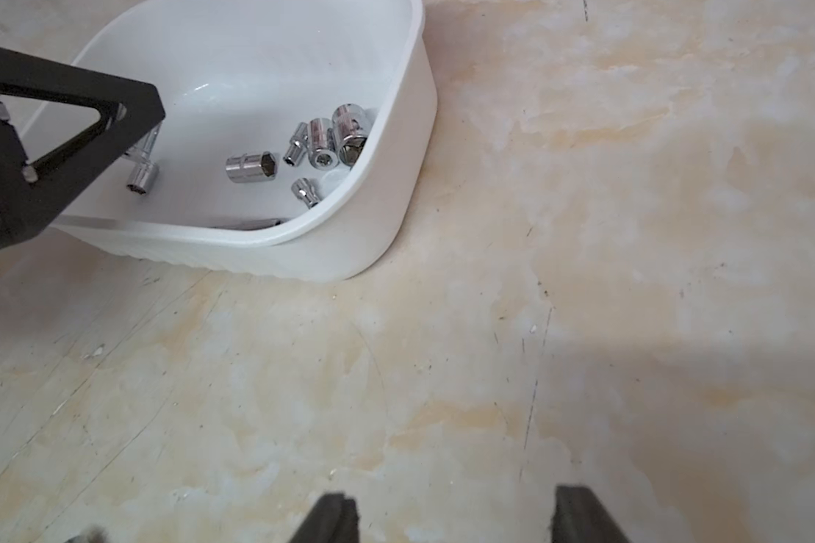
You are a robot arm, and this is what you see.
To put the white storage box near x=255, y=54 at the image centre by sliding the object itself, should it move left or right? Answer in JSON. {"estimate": "right"}
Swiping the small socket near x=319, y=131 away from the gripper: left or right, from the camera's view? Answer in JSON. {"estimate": "left"}
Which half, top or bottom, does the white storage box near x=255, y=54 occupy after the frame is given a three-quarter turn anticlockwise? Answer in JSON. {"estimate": "top"}
